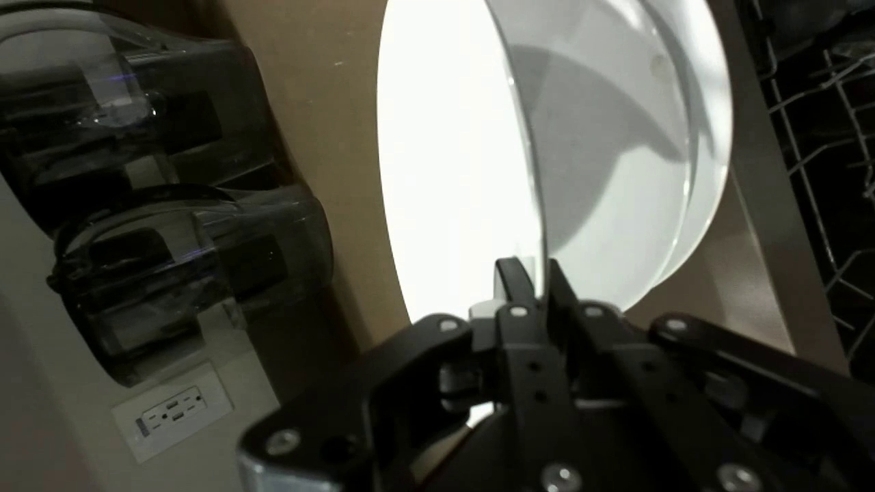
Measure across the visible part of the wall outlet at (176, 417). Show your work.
True size ≈ 7.5 cm
Endpoints: (159, 385), (187, 437)
Apparent size = √((187 − 159)² + (437 − 385)²) = 59 px
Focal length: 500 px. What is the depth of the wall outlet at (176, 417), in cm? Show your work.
Depth = focal length × true size / apparent size = 500 × 7.5 / 59 = 63.6 cm
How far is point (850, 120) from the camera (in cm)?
42.2
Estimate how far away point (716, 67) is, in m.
0.167
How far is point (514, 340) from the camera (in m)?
0.114
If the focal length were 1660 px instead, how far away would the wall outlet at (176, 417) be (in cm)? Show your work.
Depth = focal length × true size / apparent size = 1660 × 7.5 / 59 = 211.0 cm
